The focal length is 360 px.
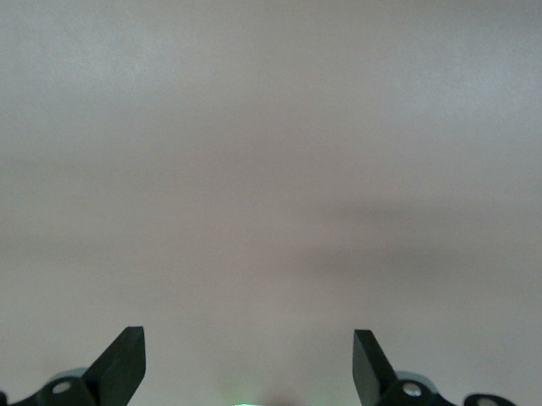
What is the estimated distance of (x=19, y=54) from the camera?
0.507m

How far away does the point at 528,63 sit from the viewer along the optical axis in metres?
0.541

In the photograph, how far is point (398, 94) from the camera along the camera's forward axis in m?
0.544

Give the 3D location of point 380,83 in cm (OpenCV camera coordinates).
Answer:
(16.6, -18.2, 53.9)

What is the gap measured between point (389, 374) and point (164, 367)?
2.063 ft

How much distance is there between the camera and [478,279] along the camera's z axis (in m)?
0.629

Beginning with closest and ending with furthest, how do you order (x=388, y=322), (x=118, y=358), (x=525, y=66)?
(x=118, y=358)
(x=525, y=66)
(x=388, y=322)

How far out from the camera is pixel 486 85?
1.793 ft

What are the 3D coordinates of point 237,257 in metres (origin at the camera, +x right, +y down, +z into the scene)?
(-0.057, 0.093, 0.598)

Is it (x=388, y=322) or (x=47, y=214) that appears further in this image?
(x=388, y=322)

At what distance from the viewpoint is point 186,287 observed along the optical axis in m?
0.607

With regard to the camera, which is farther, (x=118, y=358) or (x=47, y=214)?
(x=47, y=214)

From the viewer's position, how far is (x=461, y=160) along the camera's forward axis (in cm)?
57.4

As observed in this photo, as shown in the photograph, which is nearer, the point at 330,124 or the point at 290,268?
the point at 330,124

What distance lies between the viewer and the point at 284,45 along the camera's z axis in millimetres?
519

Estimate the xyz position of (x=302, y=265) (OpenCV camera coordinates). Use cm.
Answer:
(5.3, 10.7, 60.6)

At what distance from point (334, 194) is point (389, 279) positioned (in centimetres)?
18.7

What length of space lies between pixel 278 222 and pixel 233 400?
1.201 ft

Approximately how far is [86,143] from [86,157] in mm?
21

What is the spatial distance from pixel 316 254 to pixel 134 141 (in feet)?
1.129

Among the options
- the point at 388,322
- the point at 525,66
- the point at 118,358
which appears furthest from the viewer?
the point at 388,322

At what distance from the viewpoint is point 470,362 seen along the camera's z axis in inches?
26.49

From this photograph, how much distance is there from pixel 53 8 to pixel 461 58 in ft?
1.955
